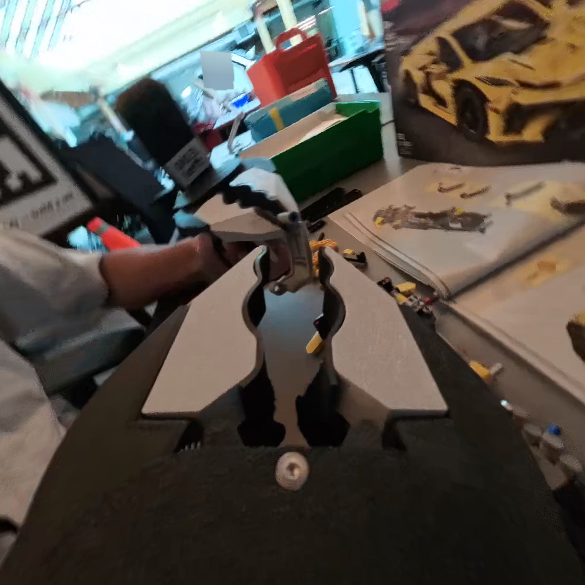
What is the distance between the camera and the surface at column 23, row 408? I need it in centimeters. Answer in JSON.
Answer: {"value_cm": 30.7}
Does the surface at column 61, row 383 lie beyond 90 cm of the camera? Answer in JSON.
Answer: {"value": false}
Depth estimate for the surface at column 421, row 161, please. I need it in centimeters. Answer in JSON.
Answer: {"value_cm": 47.9}
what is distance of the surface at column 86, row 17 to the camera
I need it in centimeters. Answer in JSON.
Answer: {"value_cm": 413.9}
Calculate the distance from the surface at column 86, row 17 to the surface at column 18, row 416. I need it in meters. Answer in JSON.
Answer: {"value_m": 6.464}
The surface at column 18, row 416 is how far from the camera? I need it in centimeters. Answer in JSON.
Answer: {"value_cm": 30.0}
